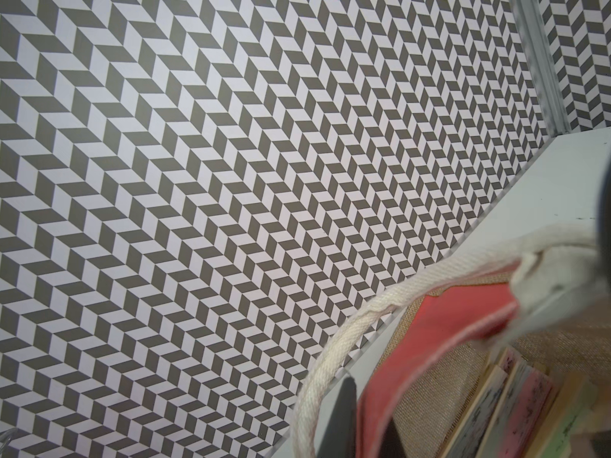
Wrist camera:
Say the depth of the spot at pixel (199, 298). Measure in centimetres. 42.7
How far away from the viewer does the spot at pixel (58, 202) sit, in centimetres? 37.1
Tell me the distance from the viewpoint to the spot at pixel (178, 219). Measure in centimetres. 40.5
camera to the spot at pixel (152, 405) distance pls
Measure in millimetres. 430
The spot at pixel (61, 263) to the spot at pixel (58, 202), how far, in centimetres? 7.4
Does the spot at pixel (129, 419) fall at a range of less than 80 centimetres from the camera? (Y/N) Y.
